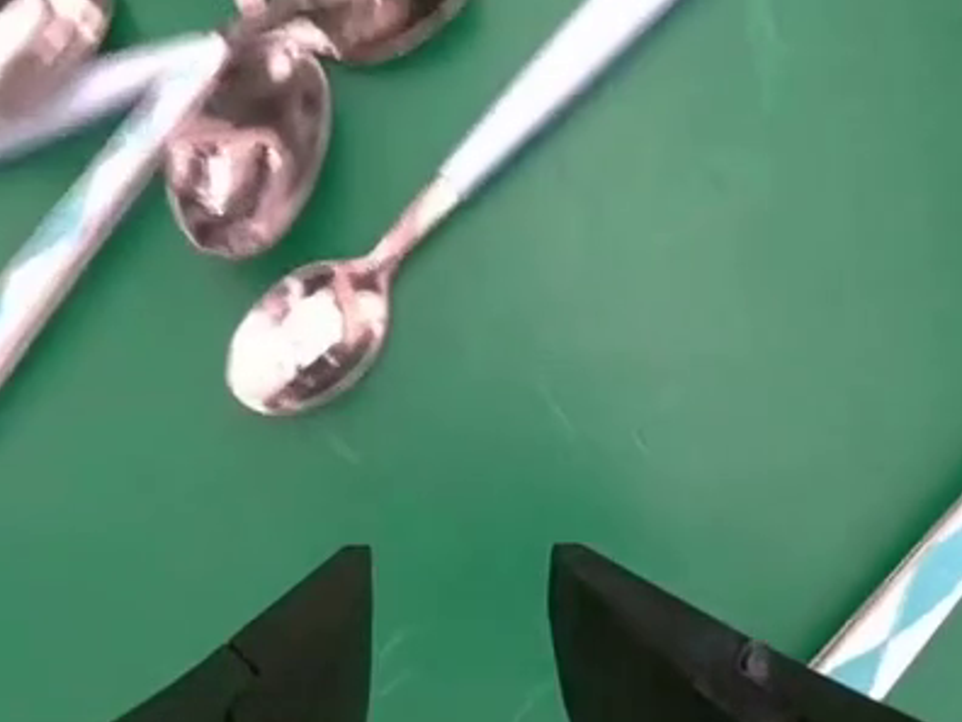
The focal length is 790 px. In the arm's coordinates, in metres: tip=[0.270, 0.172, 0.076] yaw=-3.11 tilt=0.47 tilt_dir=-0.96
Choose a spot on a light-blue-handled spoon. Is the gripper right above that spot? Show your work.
Light-blue-handled spoon: at (428, 217)
Where the gripper would land: (516, 528)
Offset right in the image ≈ -0.019 m
Offset up in the image ≈ 0.073 m
Image right, in the arm's axes = (cos(yaw), sin(yaw)) = (cos(-3.11), sin(-3.11)) = (-1.000, -0.032)
Image up, in the arm's axes = (-sin(yaw), cos(yaw)) = (0.032, -1.000)
Move = offset right * image right + offset up * image up = -0.019 * (-1.000, -0.032) + 0.073 * (0.032, -1.000) = (0.021, -0.072) m
New position = tip + move = (0.270, 0.172) + (0.021, -0.072) = (0.291, 0.100) m
Distance to move = sqrt(0.021^2 + (-0.072)^2) = 0.075 m
Lined up (within 0.02 m)? 0.075 >= 0.02, so no
